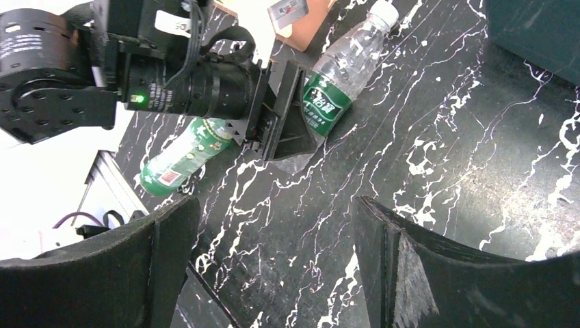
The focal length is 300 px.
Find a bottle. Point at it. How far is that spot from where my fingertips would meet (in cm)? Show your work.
Where the fingertips would meet: at (273, 201), depth ≈ 14.9 cm
Bottle: at (204, 139), depth ≈ 43.4 cm
Ahead = object depth - fingertip depth = 43.4 - 14.9 = 28.5 cm
Right of the fingertips ≈ -11.8 cm
Down from the fingertips ≈ -5.7 cm
Straight-line distance = √(ahead² + right² + down²) = √(28.5² + (-11.8)² + (-5.7)²) = 31.4 cm
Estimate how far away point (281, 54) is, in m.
0.452
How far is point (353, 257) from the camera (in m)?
0.349
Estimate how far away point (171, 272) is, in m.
0.115
